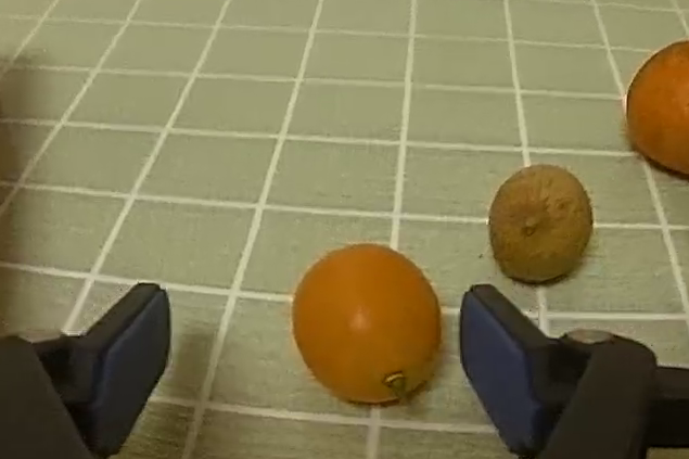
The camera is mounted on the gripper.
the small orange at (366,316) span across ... 1.2 inches
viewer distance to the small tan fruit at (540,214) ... 7.4 inches
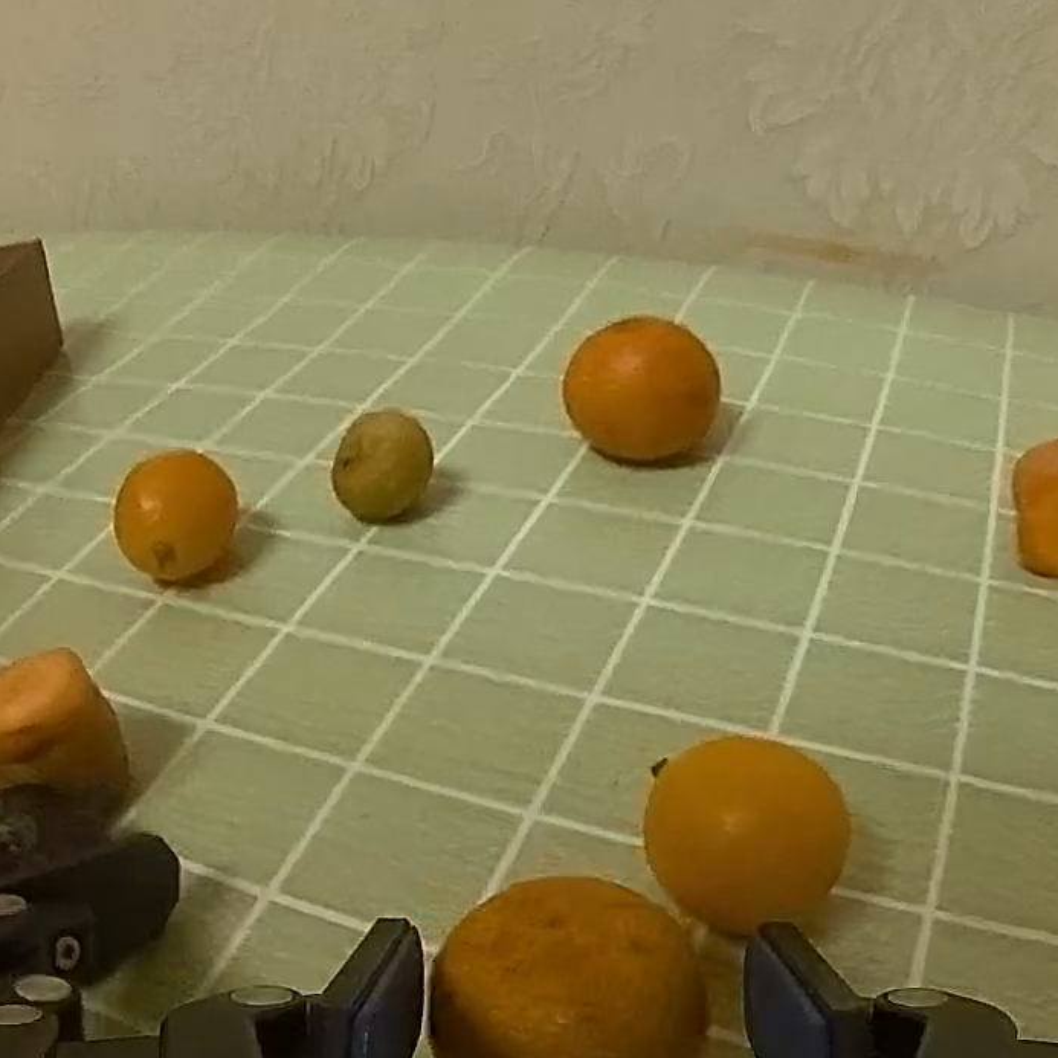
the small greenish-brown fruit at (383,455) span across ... 1.0 inches
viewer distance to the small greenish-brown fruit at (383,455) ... 11.1 inches
